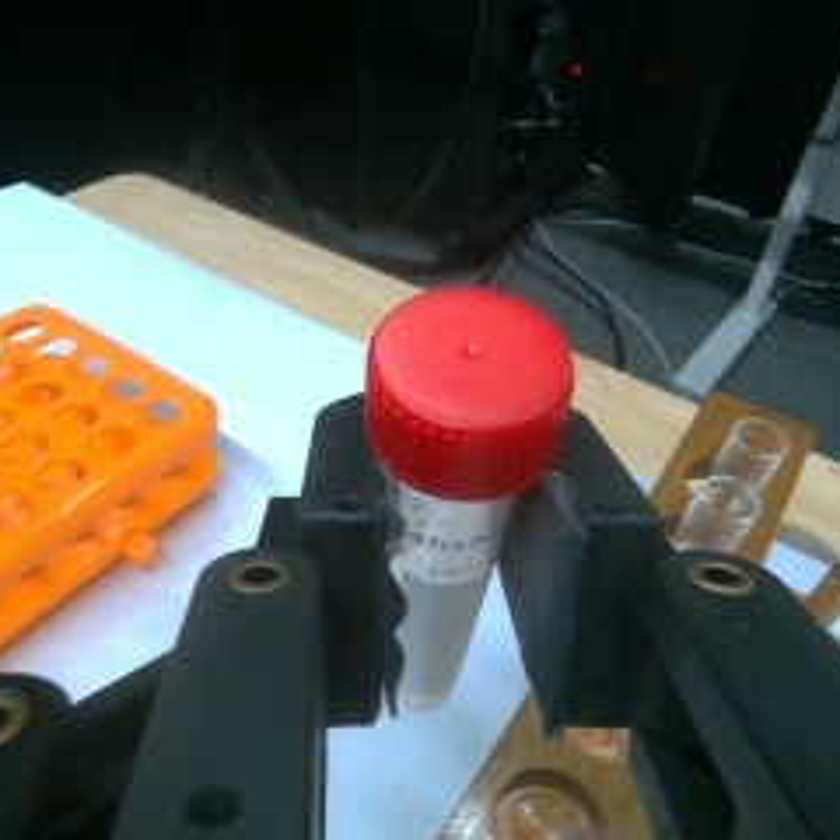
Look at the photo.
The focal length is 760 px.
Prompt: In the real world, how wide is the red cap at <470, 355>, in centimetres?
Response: 2.1 centimetres.

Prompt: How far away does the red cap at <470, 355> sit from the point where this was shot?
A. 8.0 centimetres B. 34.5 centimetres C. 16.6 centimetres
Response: A.

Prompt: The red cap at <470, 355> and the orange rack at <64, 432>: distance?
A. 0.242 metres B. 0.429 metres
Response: A.

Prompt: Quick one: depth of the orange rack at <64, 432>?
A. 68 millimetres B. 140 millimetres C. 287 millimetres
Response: C.

